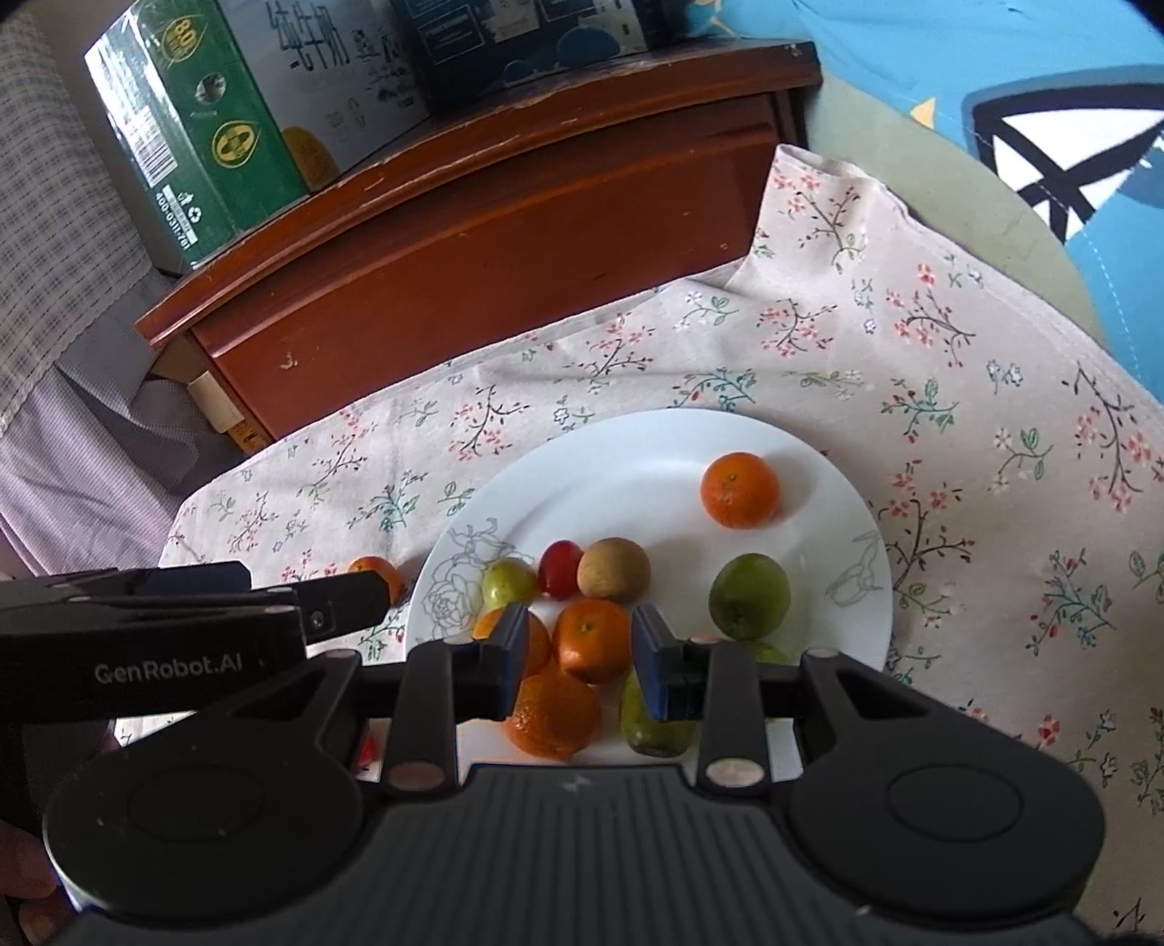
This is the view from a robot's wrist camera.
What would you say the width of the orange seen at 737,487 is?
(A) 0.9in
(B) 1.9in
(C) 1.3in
(C)

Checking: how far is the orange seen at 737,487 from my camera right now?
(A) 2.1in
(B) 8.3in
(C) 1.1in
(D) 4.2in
(B)

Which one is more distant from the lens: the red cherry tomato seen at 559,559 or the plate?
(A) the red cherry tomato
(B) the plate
(B)

